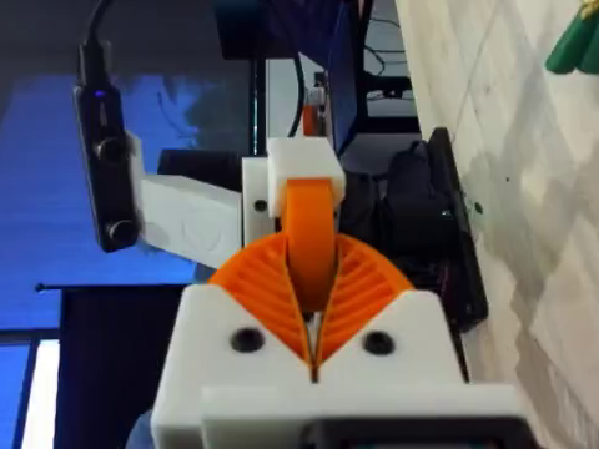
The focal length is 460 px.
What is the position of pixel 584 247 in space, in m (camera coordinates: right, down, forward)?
(0.163, 0.013, 0.260)

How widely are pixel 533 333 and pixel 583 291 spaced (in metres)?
0.065

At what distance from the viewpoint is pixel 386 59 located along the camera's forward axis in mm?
2645

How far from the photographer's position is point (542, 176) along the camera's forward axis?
0.989ft

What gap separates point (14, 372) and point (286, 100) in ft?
6.288

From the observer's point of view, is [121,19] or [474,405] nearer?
[474,405]

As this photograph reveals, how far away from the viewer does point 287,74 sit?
8.094 feet

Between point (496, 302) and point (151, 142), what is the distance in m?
2.444

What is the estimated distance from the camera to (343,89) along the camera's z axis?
37.44 inches

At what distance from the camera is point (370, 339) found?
0.140m

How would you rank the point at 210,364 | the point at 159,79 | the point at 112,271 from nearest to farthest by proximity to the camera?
the point at 210,364
the point at 112,271
the point at 159,79

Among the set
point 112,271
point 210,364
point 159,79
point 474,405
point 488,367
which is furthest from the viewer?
point 159,79

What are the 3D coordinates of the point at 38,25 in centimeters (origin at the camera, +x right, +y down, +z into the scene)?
(-169.4, -129.3, 295.1)

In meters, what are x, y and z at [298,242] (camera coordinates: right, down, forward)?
(0.000, 0.007, 0.175)

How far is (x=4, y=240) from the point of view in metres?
2.457

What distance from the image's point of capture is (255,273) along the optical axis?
0.169 meters

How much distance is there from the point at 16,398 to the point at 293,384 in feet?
8.541

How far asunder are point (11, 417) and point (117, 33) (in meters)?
2.201

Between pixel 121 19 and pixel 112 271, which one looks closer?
pixel 112 271

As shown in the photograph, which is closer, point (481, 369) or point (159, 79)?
point (481, 369)

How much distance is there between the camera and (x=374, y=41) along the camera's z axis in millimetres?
2680

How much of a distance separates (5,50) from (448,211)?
332.4 centimetres

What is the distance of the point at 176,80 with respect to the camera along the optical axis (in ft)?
8.840
